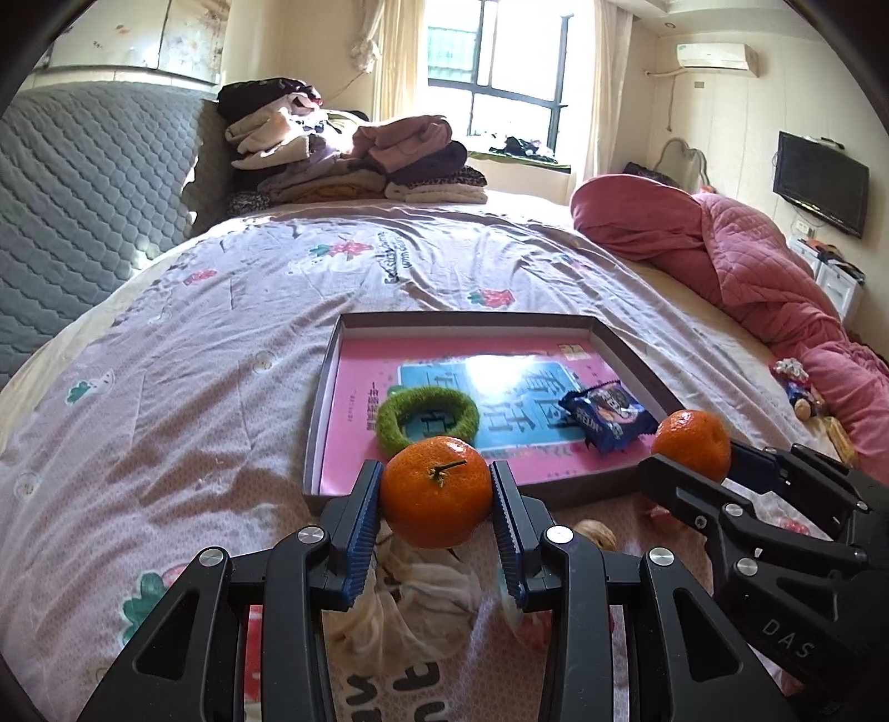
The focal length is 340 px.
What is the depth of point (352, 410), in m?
0.267
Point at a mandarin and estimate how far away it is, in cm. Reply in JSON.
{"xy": [436, 489], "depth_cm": 9.7}
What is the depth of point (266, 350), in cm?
31.5
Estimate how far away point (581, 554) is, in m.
0.069
